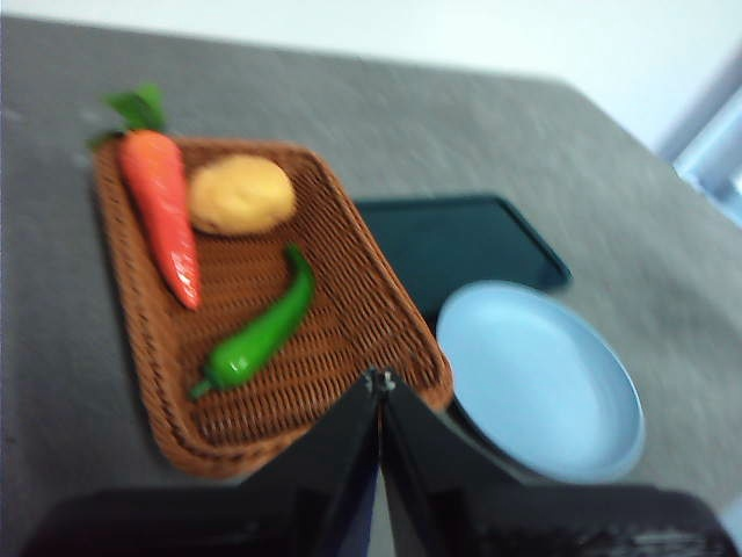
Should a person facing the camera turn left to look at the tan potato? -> No
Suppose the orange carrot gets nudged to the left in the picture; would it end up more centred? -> No
